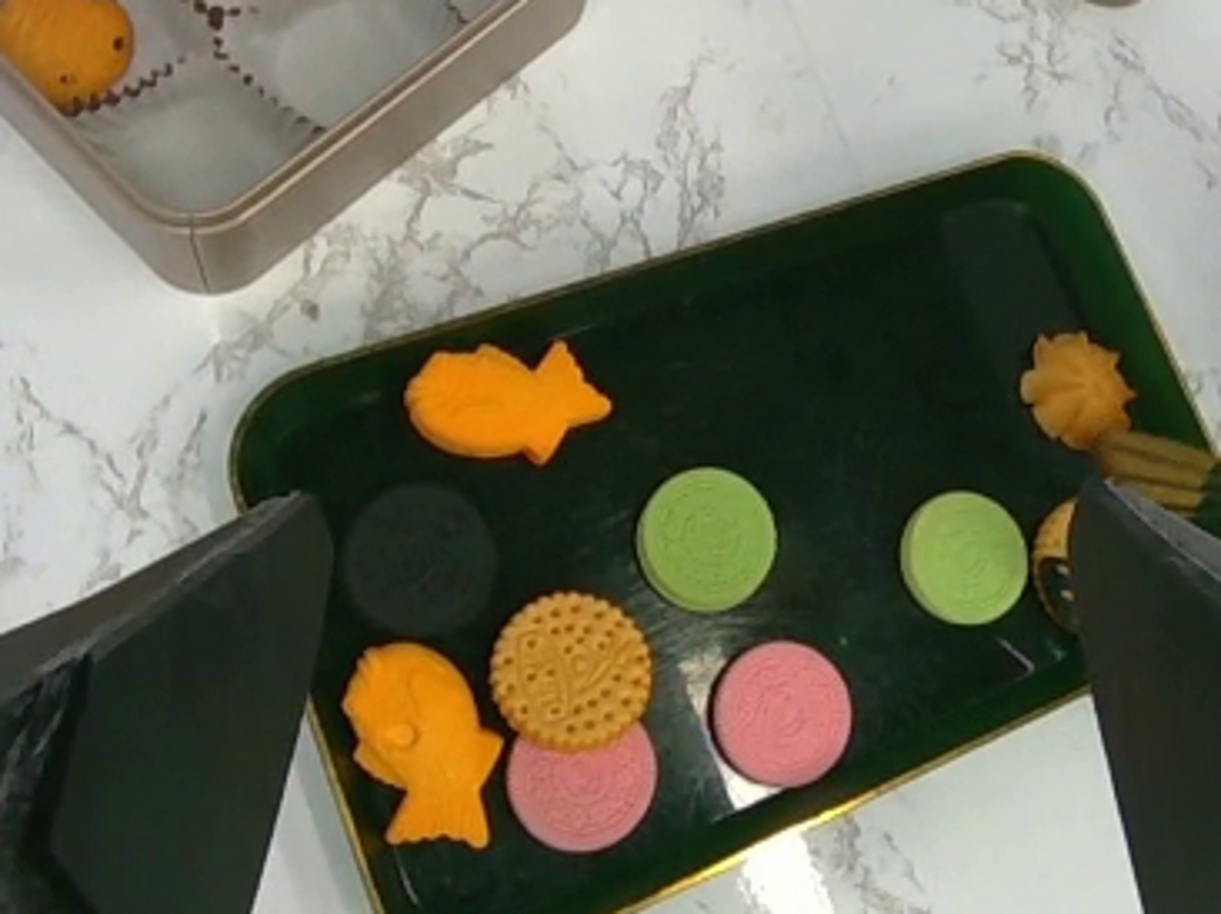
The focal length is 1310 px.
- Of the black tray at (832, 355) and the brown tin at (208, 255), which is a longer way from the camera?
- The black tray.
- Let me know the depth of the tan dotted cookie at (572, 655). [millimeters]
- 389 millimeters.
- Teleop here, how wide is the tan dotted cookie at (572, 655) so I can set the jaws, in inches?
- 1.9 inches.
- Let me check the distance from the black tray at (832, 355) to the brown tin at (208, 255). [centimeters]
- 20.5 centimeters.
